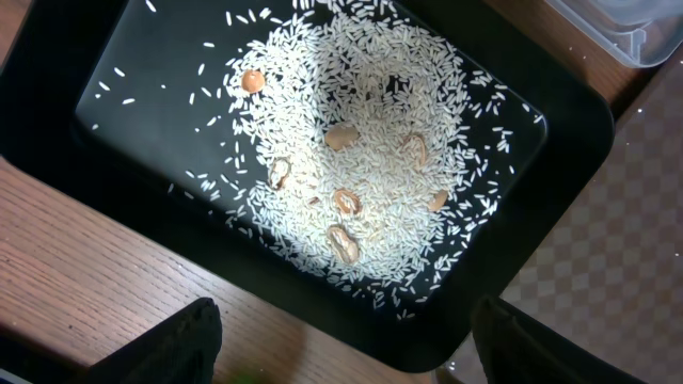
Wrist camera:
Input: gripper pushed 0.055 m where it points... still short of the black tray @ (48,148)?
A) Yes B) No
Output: A
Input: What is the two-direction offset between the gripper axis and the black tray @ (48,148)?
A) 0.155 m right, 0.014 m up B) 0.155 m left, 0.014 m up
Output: B
